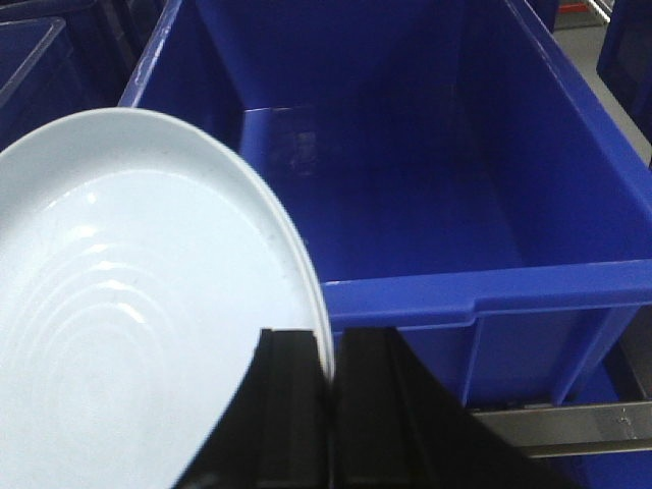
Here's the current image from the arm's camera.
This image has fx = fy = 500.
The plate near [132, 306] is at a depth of sixteen centimetres.
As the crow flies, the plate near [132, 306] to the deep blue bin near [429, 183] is forty-three centimetres.
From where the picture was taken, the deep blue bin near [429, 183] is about fifty-four centimetres away.
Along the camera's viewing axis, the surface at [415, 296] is twenty-five centimetres out.
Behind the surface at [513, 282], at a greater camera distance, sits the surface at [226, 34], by thirty-five centimetres.
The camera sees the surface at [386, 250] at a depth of forty-nine centimetres.
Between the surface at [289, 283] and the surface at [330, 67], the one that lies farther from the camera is the surface at [330, 67].
